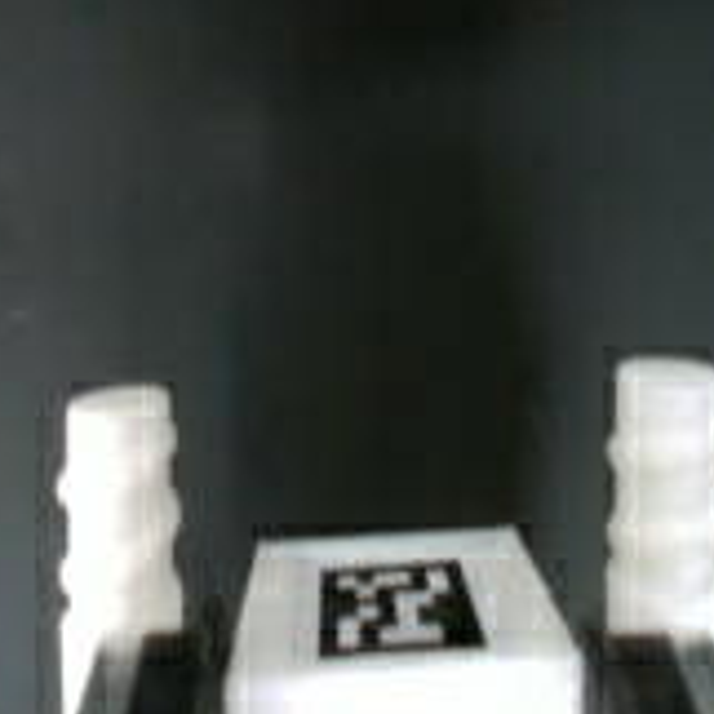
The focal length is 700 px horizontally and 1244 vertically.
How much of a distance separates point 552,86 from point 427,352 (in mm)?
36

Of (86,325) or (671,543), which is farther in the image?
(86,325)

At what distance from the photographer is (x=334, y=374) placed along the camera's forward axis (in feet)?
0.445

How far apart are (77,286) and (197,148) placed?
2.6 centimetres

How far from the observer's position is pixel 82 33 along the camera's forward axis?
11.9 cm

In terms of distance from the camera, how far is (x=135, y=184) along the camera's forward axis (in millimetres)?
125

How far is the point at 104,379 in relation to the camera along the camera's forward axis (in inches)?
5.20

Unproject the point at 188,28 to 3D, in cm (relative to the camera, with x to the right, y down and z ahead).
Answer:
(-2.9, -3.2, 12.0)

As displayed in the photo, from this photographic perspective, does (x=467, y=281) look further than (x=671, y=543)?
Yes

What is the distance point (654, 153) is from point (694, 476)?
0.204 feet

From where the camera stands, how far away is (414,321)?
0.135m

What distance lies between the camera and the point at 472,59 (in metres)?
0.125

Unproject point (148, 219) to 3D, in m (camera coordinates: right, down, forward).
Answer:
(-0.038, -0.014, 0.126)

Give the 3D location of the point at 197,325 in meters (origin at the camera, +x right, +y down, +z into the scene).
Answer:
(-0.030, -0.003, 0.131)

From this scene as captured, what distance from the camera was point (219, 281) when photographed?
130 millimetres

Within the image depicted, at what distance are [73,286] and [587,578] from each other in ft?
0.355

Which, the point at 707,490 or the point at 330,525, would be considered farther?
the point at 330,525

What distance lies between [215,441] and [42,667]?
4.5cm

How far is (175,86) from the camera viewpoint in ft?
0.400

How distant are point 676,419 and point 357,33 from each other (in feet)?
0.219

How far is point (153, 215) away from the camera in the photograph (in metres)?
0.126
